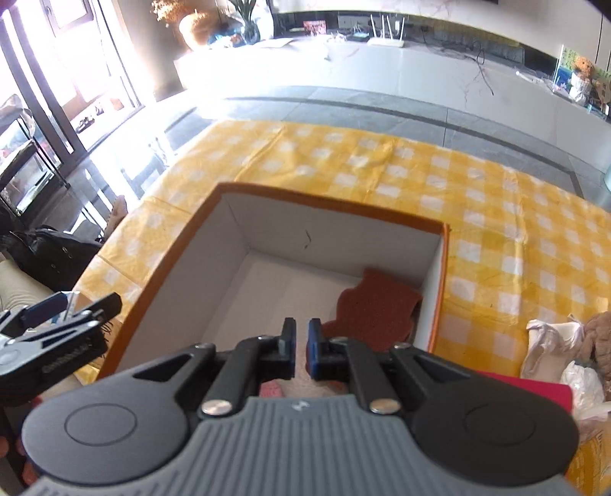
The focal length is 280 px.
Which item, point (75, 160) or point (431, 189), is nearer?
point (431, 189)

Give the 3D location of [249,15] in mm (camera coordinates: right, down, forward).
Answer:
(-341, -1572, 1345)

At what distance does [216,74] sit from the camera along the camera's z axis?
5.677ft

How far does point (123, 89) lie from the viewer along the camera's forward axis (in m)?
1.895

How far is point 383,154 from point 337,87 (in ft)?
4.463

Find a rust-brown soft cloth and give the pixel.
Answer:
(377, 306)

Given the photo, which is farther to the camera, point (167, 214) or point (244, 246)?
point (167, 214)

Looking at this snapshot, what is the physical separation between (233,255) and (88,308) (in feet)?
0.589

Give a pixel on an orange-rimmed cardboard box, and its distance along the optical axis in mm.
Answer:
(327, 201), 230 mm

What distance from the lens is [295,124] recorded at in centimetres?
52.5

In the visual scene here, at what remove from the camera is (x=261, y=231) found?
1.000ft

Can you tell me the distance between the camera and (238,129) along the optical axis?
21.55 inches

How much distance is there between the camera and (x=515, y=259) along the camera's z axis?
0.291 meters

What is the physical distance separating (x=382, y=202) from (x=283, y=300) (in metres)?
0.185

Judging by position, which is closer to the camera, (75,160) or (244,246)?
(244,246)

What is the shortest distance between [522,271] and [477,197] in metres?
0.132

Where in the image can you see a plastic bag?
(584, 384)

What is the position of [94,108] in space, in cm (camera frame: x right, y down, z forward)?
(-228.0, -163.6, 222.1)

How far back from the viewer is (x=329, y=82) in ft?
4.875

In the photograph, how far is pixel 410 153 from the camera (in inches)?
16.90
